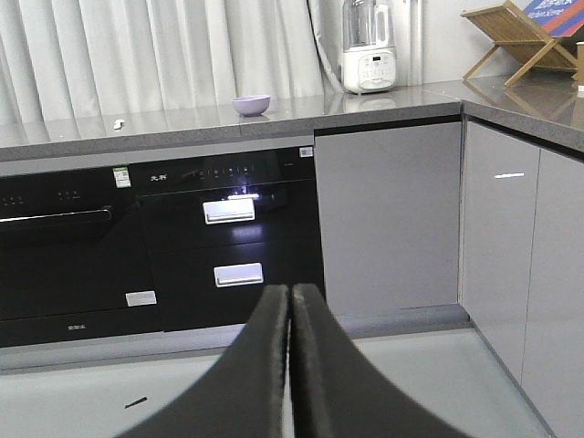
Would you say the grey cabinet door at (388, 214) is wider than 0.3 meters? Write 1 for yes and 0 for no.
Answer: 1
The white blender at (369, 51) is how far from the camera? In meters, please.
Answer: 1.677 meters
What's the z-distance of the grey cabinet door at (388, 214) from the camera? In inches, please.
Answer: 58.7 inches
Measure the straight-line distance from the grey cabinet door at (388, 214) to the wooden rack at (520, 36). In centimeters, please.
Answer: 74.5 centimeters
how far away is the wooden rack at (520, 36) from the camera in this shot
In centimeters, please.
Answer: 152.4 centimeters
